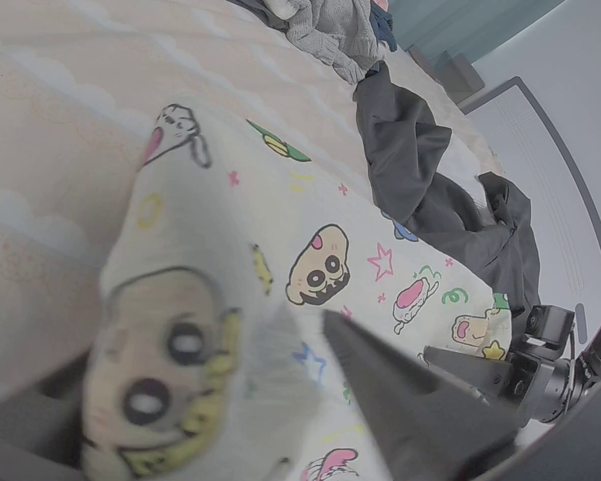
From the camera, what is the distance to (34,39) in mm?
73

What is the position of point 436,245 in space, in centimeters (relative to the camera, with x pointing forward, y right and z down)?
(24.0, 12.6, 0.8)

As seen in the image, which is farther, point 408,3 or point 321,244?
point 408,3

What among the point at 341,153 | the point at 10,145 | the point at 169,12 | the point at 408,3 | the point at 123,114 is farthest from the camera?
the point at 408,3

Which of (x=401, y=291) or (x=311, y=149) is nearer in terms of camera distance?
(x=401, y=291)

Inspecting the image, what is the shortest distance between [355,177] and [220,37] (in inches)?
7.69

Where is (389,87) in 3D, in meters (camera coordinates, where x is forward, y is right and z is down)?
(0.382, 0.155, -0.239)

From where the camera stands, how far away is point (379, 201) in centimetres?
28.5

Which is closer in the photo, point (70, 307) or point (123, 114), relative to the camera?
point (70, 307)

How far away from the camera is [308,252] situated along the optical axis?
14.0cm

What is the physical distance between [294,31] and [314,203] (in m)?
0.280

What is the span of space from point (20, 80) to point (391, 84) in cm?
51.5

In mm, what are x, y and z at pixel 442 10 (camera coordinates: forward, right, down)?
(1066, 877, -1190)

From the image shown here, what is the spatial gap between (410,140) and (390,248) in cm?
20.9

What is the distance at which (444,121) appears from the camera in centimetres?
89.7

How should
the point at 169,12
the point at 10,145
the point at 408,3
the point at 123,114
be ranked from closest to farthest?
1. the point at 10,145
2. the point at 123,114
3. the point at 169,12
4. the point at 408,3

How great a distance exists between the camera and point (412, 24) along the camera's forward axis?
1.167m

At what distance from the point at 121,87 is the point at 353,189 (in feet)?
0.730

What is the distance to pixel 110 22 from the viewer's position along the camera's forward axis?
11.2cm

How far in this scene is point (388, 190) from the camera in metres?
0.286

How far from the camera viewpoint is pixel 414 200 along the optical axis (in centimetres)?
27.7

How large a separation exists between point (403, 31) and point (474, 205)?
60.30 inches

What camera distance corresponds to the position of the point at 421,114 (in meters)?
0.394
